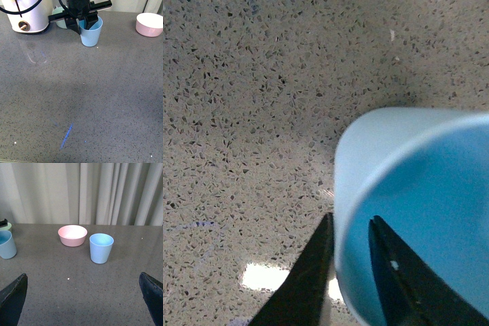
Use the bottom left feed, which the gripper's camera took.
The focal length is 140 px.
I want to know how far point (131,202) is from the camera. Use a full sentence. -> The estimated depth of point (131,202) from the camera is 26.7 inches.
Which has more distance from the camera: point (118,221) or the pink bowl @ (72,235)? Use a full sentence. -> Comparing point (118,221) and the pink bowl @ (72,235), the more distant object is point (118,221).
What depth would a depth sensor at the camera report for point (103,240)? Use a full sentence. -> Point (103,240) appears at a camera distance of 19.0 inches.
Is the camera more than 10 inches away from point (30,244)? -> Yes.
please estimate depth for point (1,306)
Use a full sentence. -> Point (1,306) appears at a camera distance of 2.5 inches.
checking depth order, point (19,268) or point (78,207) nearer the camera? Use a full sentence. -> Looking at point (19,268) and point (78,207), what sits nearer the lens is point (19,268).
